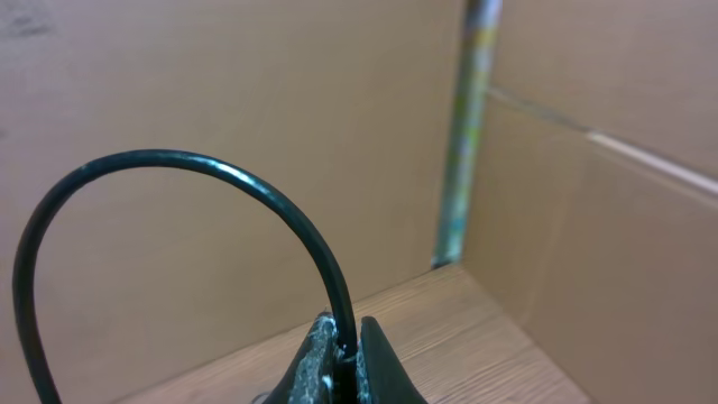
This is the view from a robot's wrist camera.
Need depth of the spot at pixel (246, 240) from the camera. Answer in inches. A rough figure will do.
Its depth is about 25 inches.
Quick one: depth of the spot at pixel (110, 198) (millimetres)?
I'd estimate 496 millimetres.
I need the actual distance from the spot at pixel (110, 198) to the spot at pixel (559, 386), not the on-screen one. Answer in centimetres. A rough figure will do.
79 centimetres
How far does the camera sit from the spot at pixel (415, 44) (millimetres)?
575 millimetres.
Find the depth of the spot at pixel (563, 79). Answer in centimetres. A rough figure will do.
The depth is 51 centimetres.
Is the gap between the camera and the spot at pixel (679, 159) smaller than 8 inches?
no
